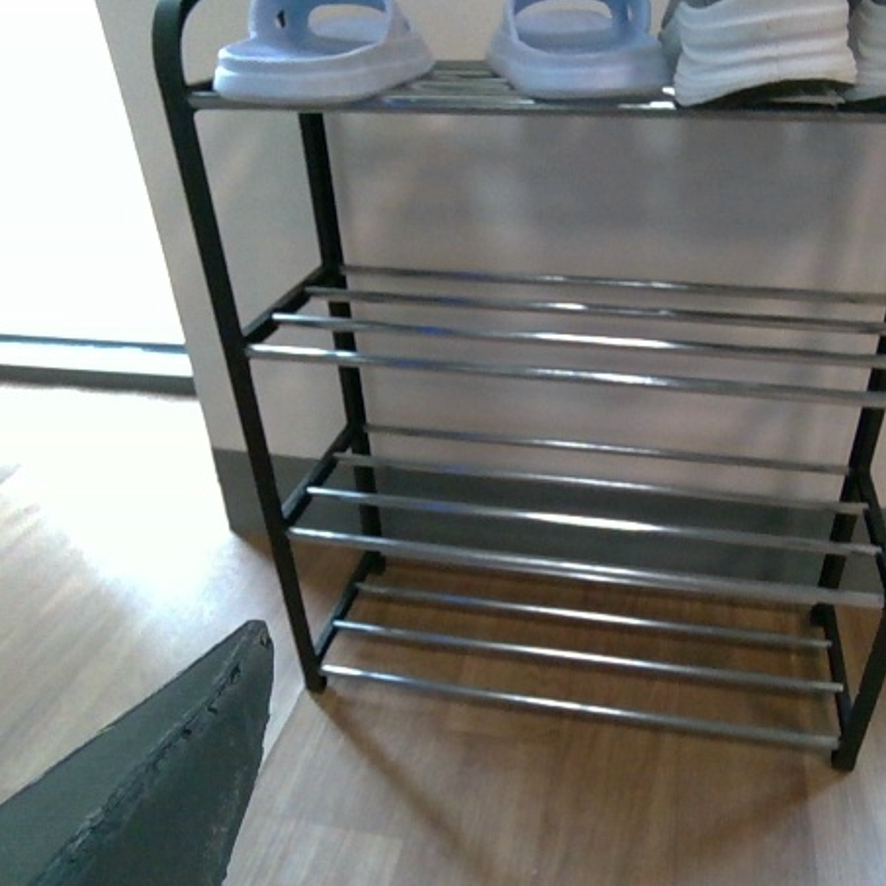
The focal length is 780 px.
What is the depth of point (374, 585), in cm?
84.3
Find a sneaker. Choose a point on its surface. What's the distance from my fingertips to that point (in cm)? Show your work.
Where the fingertips would meet: pixel (593, 647), depth ≈ 10.0 cm
Sneaker: pixel (734, 44), depth ≈ 37.2 cm
Forward = object depth - fingertip depth = 37.2 - 10.0 = 27.2 cm
Right of the fingertips ≈ 8.9 cm
Down from the fingertips ≈ -22.9 cm
Total distance = √(forward² + right² + down²) = √(27.2² + 8.9² + (-22.9)²) = 36.7 cm
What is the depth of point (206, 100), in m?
0.45
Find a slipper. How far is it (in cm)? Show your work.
Position in the image: (368, 51)
Edge pixels: (221, 48), (427, 48)
Apparent span = 427 - 221 = 206 px
Physical span ≈ 12.0 cm
Depth = focal length × physical span / apparent span = 780 × 12.0 / 206 = 45.4 cm
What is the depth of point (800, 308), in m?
0.66
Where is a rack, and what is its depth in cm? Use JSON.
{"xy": [390, 493], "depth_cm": 89.8}
